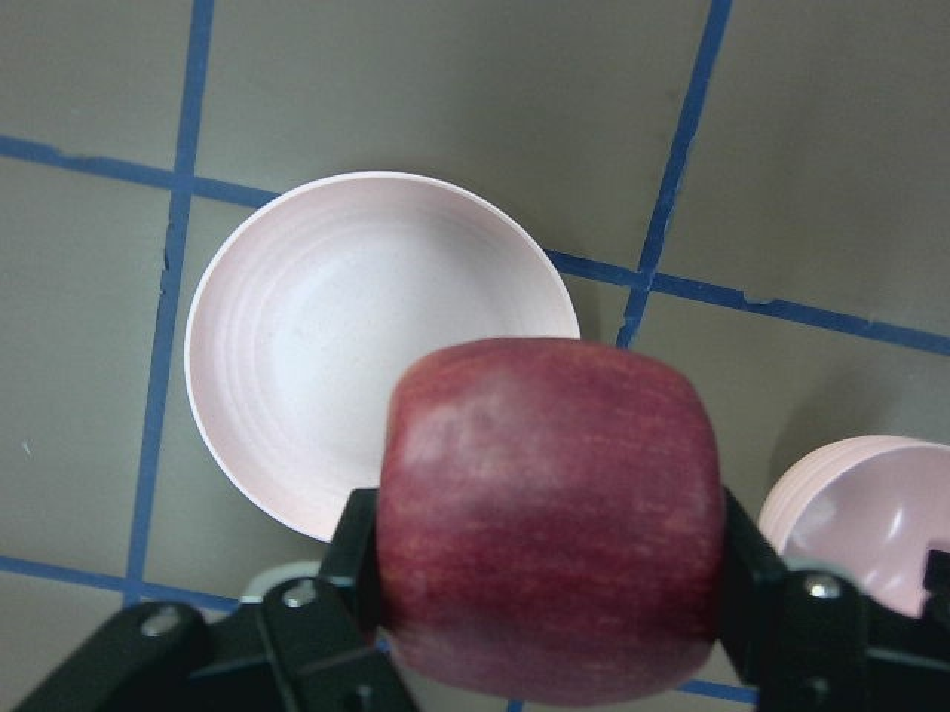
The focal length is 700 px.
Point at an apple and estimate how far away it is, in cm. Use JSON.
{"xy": [552, 512], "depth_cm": 11.8}
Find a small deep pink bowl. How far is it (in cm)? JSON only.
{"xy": [863, 505], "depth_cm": 36.7}
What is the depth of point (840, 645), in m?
0.091
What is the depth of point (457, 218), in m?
0.337
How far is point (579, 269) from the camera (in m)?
0.362
